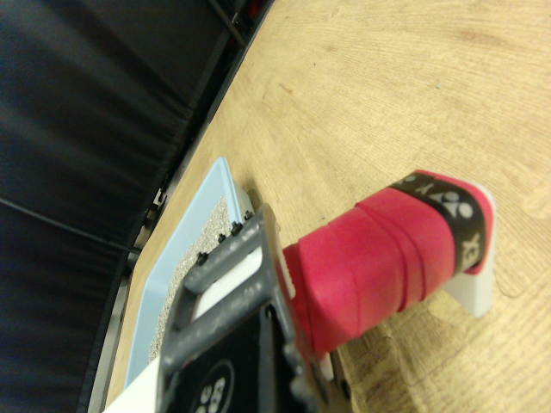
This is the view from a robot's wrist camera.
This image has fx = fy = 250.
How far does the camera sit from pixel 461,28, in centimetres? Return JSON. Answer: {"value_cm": 15.4}
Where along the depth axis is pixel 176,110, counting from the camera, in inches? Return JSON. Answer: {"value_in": 21.6}
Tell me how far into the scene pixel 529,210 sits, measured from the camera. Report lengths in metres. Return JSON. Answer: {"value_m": 0.100}
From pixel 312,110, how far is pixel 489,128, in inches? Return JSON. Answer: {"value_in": 5.7}
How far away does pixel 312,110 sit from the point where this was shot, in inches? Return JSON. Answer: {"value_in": 9.8}
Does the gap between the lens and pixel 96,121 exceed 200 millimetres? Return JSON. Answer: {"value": true}
